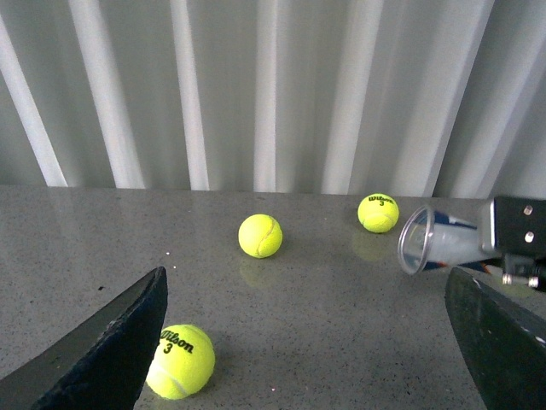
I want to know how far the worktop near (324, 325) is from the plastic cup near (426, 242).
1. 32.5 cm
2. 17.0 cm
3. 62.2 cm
2.
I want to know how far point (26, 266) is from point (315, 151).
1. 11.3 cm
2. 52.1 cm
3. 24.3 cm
2.
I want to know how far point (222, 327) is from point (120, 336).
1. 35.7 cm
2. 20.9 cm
1.
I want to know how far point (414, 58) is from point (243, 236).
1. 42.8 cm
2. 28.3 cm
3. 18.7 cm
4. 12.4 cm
1.
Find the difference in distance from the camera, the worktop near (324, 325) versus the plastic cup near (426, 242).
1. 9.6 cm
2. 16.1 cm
1.
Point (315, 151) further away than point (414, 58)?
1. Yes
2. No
1.
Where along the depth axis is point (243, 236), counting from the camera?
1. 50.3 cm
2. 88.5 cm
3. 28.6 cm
1.
